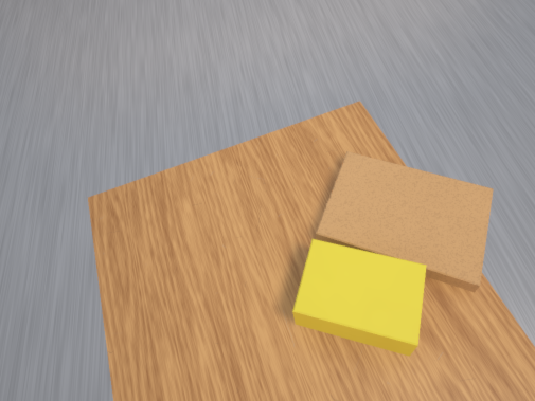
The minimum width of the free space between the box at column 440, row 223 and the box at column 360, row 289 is 0.4 centimeters.
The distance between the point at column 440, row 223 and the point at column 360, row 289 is 7.2 centimeters.
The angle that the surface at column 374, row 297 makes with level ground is 0 degrees.
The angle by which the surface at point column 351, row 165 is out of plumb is 90 degrees.
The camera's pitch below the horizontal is 59 degrees.
